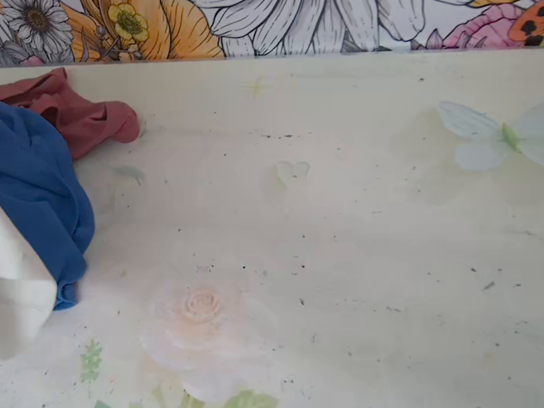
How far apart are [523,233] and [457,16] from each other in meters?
0.24

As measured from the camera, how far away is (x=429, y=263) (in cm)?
35.6

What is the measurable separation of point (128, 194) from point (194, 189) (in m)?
0.08

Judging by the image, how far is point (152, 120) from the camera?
487mm

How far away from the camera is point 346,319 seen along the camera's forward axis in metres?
0.33

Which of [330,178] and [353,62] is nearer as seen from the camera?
[330,178]

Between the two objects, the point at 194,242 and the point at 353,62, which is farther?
the point at 353,62

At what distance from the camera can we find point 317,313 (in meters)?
0.34

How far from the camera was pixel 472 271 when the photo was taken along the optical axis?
0.35 metres

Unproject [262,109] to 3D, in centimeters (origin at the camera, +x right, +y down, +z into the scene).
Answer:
(-1.5, -10.2, 47.4)

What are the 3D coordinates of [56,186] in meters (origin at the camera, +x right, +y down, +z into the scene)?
(-0.238, -0.018, 0.394)

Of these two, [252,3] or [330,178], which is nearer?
[330,178]

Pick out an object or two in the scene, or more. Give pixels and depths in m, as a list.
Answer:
- bright blue cloth (23, 177): 0.382 m

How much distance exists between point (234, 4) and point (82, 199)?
0.30 m

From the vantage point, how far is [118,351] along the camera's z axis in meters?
0.33

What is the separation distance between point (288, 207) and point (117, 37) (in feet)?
1.28

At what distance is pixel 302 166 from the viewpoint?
42.2 cm

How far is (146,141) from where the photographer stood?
46.7 centimetres
